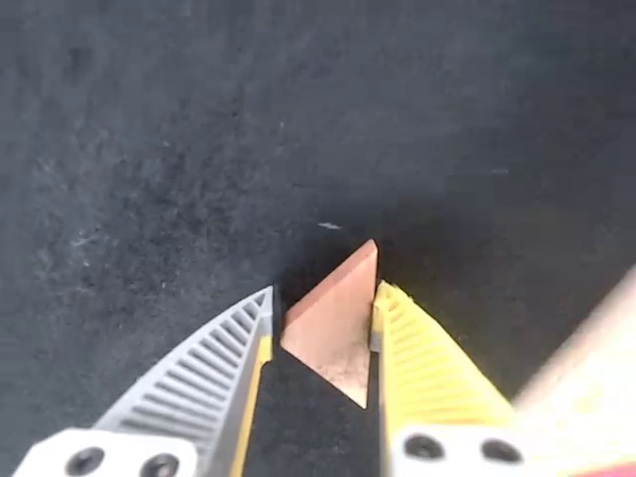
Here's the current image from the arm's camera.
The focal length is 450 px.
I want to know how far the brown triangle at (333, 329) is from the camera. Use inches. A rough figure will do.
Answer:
5
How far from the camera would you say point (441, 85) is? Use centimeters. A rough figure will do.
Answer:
10
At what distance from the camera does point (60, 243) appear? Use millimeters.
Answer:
118
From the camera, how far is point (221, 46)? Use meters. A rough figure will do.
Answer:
0.10
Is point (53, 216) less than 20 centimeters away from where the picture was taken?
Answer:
yes
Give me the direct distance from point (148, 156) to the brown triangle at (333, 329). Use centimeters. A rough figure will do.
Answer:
6
